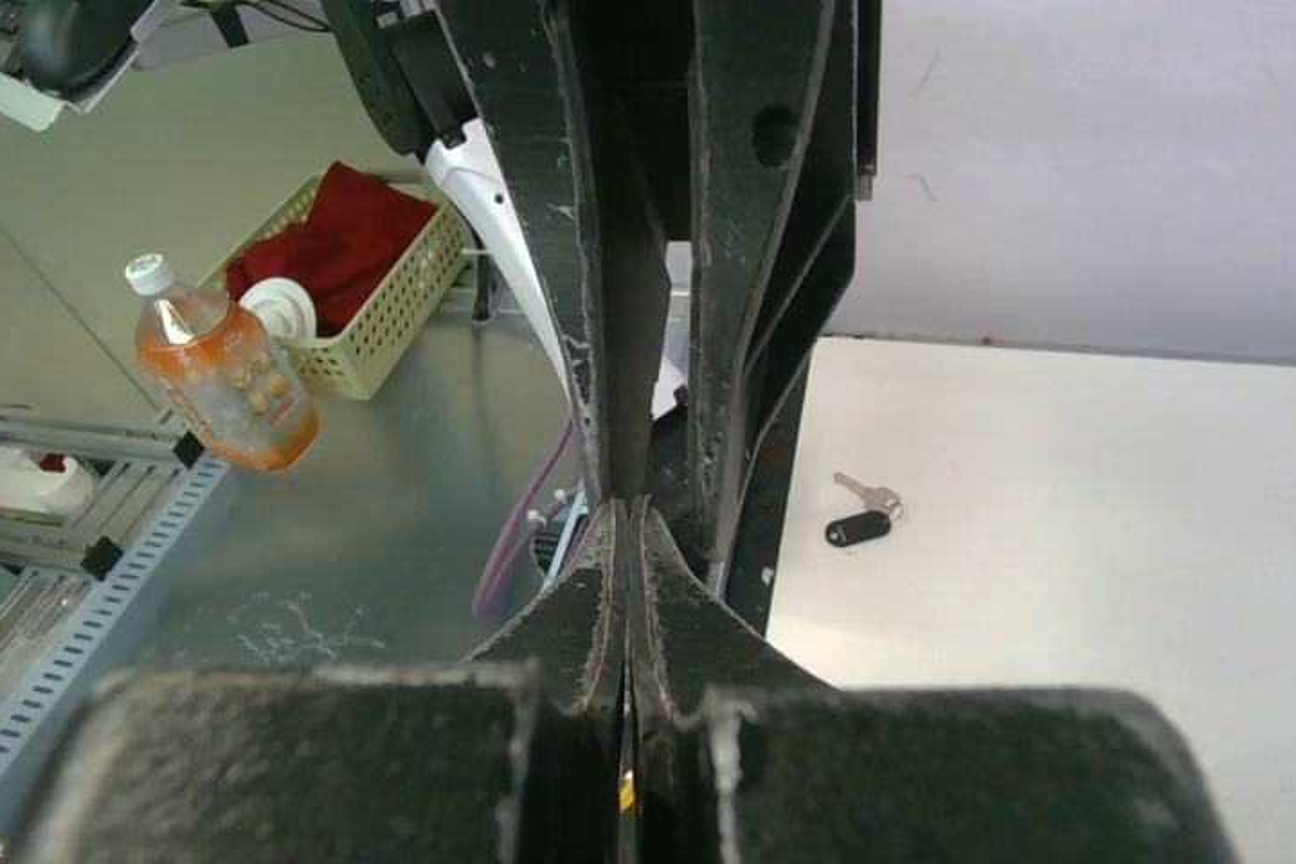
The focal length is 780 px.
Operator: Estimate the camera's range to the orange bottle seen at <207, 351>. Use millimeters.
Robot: Maybe 591mm.
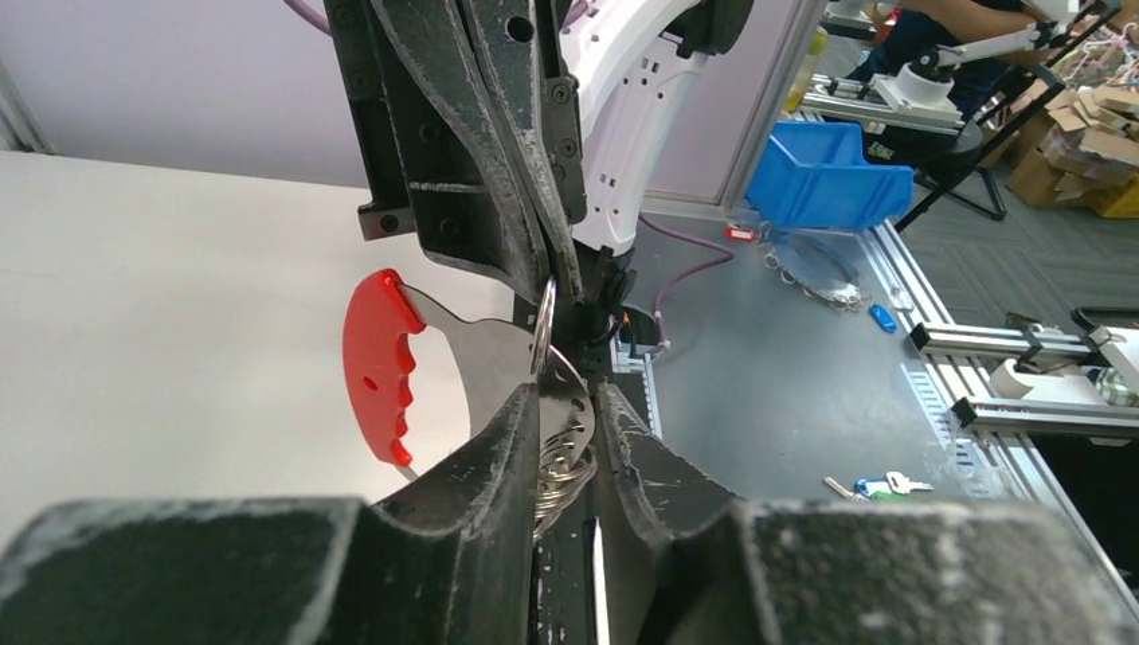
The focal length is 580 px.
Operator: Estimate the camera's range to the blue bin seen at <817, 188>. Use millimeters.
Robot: Maybe 852mm.
